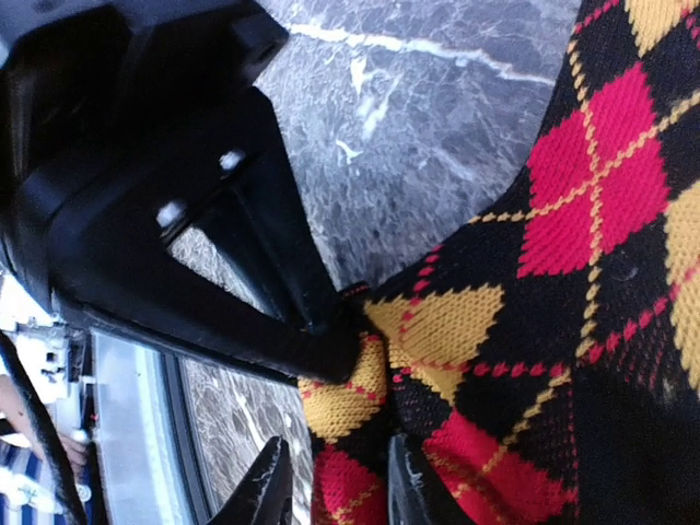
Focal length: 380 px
[request] how far to the knit at [533, 350] from the fingertips
[mm]
[reply] 57
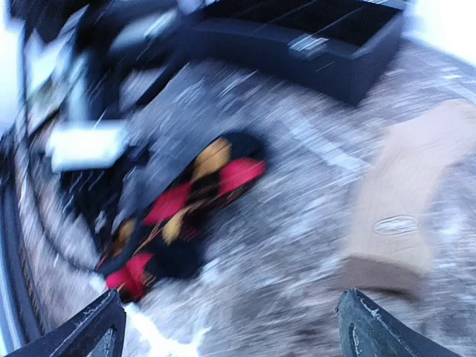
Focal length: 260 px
[request] how far to the case at [331, 46] from the fingertips
[mm]
[reply] 253
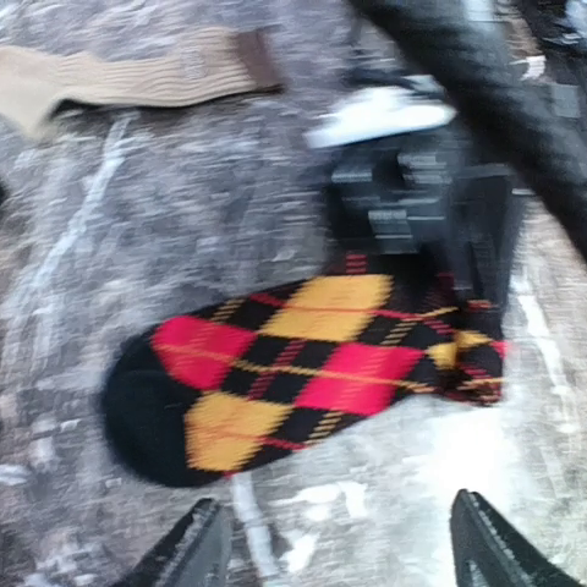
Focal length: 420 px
[request] how far to the tan sock at [18, 84] from the fingertips
[mm]
[reply] 364
